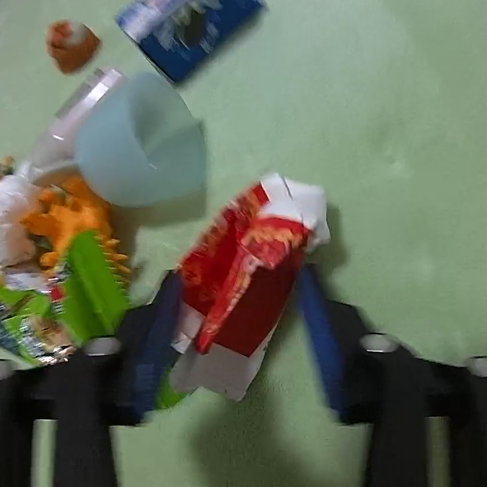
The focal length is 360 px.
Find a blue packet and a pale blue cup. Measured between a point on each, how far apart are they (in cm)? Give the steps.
Blue packet: pixel (189, 13), depth ≈ 19.9 cm
Pale blue cup: pixel (141, 142), depth ≈ 14.5 cm
Difference in the image plane ≈ 8.9 cm
Depth difference = 19.9 - 14.5 = 5.4 cm
Straight-line distance = √(difference in the image plane² + depth difference²) = √(8.9² + 5.4²) = 10.4 cm
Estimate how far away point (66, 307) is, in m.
0.109
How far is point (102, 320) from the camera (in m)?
0.115
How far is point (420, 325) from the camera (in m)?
0.110
